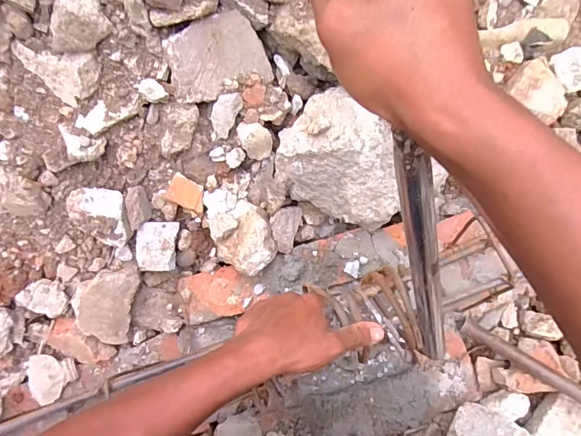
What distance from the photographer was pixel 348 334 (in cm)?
42.5

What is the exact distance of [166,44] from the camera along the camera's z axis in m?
0.56

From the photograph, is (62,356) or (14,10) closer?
(14,10)

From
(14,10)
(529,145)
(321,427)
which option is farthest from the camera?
(321,427)

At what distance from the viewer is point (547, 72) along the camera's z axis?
64.7 cm

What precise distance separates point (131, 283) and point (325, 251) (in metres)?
0.30

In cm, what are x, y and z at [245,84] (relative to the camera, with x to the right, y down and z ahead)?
(-6.4, -18.8, 58.9)

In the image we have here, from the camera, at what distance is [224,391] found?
0.35 meters

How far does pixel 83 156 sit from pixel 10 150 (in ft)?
0.42

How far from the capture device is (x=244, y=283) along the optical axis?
65.2cm

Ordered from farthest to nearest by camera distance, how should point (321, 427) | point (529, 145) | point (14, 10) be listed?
point (321, 427) → point (14, 10) → point (529, 145)

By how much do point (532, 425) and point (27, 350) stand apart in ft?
2.50

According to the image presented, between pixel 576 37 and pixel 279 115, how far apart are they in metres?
0.51

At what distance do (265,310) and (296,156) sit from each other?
239 mm

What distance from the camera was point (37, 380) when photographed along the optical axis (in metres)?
0.63

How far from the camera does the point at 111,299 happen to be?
0.60m

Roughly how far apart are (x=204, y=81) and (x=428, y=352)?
1.502 feet

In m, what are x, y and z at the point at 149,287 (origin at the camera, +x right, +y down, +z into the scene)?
(-0.220, 0.108, 0.642)

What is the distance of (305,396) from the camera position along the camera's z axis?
637 mm

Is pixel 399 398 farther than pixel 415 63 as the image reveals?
Yes

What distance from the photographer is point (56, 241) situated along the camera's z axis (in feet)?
2.01

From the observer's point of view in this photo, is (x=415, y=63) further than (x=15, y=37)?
No

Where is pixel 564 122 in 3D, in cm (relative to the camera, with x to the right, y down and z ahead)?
(44.1, -15.4, 68.4)
